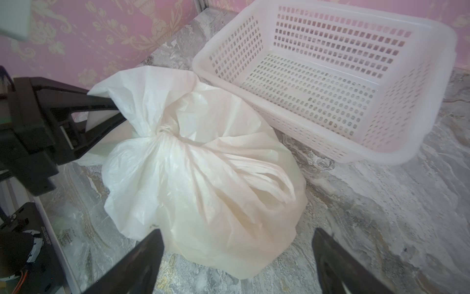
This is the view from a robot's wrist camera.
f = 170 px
The plastic bag near column 203, row 190, left of the hand or right of it? Answer: Left.
The knot near column 165, row 132, left of the hand or right of it? Answer: Left.
The white perforated basket near column 432, row 76, left of the hand or right of it? Answer: Right.
How far must I push the gripper forward so the fingertips line up with the white perforated basket near column 432, row 76? Answer: 0.168 m.
Give me the depth of the plastic bag near column 203, row 190. Answer: 0.160 m.
What's the approach distance from the fingertips to the knot near column 165, row 132? Answer: 0.103 m.
